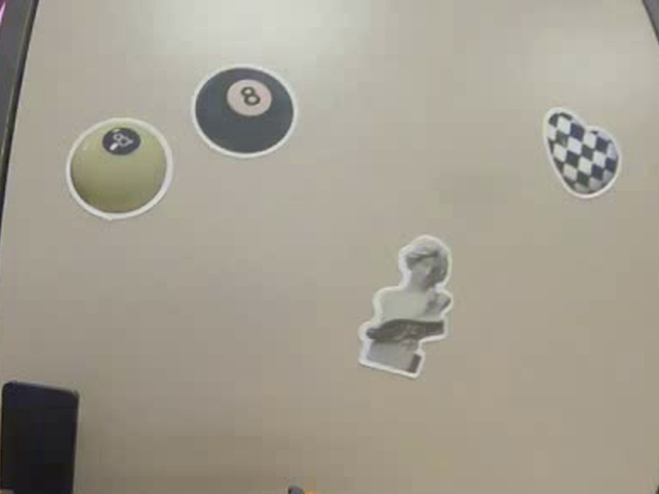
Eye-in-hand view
Is point (518,183) farther from the camera than point (109,426), or is it the other way around?
(A) point (109,426) (B) point (518,183)
(B) point (518,183)
How far does the camera sit from point (324,178)?
(A) 44 cm (B) 83 cm (C) 158 cm (D) 23 cm
(D) 23 cm
Estimate the distance that separates point (232,62) and point (324,178).
(A) 3 cm (B) 2 cm (C) 7 cm (D) 1 cm
(C) 7 cm
camera to point (232,62) distance pls
(A) 23 cm (B) 46 cm
(A) 23 cm
Let me know whether point (263,336) is farther from the camera than 40 cm.
(A) Yes (B) No
(B) No
What distance is point (457,188) from the camera at?
(A) 6 cm (B) 24 cm (C) 12 cm
(B) 24 cm
Determine whether point (191,189) is located at a distance greater than 50 cm from the camera.
(A) No (B) Yes
(A) No
Length of the straight line joining point (109,426) and point (263,336)?
(A) 8 cm (B) 4 cm
(A) 8 cm
